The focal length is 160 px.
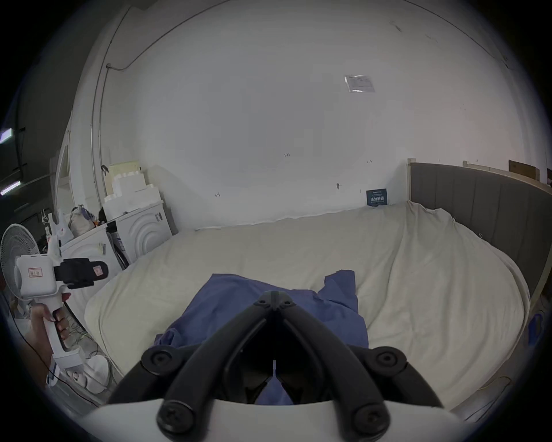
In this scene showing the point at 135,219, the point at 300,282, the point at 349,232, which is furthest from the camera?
the point at 135,219

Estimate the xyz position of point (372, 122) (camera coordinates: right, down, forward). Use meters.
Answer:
(0.721, -0.737, 0.939)

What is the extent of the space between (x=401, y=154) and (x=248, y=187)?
126.3 centimetres

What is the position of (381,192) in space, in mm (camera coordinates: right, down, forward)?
(817, -223, 1093)

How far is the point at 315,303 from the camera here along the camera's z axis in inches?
15.57

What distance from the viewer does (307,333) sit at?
61 mm

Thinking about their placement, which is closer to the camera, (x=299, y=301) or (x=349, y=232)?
(x=299, y=301)

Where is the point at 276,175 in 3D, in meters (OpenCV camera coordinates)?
(0.000, -0.349, 1.203)

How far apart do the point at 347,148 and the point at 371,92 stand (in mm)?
540

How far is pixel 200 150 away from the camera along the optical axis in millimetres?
1235

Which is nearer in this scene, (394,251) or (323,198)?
(394,251)

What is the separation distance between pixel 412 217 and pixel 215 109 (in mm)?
1600

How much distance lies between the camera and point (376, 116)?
91.5 cm

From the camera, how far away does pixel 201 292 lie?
516mm

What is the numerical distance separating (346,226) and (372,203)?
507 millimetres

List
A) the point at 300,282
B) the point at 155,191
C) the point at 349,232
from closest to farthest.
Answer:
the point at 300,282, the point at 349,232, the point at 155,191

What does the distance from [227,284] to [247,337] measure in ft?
1.76

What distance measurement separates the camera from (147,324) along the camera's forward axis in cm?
36.2

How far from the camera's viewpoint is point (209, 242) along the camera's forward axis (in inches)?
38.67

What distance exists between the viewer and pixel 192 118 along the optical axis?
1.15m

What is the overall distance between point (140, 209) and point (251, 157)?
104.5 centimetres

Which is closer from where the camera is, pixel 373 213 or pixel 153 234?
pixel 373 213

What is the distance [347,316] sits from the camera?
0.32m
